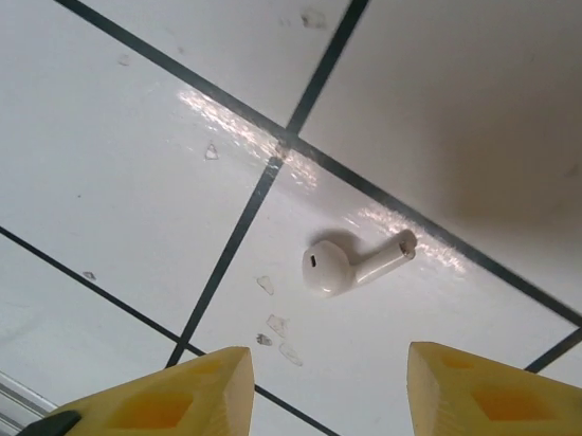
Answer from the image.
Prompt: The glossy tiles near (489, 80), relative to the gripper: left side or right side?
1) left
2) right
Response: 2)

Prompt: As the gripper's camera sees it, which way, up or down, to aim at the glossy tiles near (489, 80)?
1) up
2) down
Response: 1)

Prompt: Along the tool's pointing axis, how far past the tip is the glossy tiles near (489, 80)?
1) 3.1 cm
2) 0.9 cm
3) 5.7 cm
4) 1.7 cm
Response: 1)

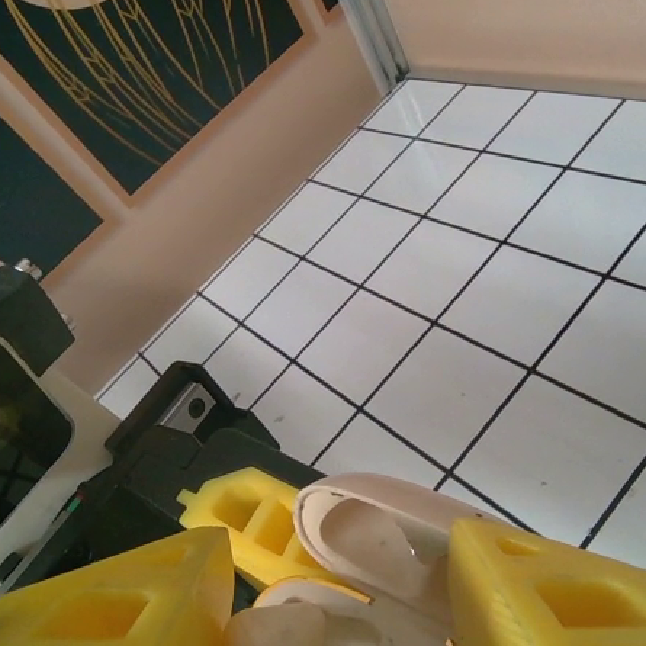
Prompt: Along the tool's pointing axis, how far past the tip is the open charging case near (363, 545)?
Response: 0.9 cm

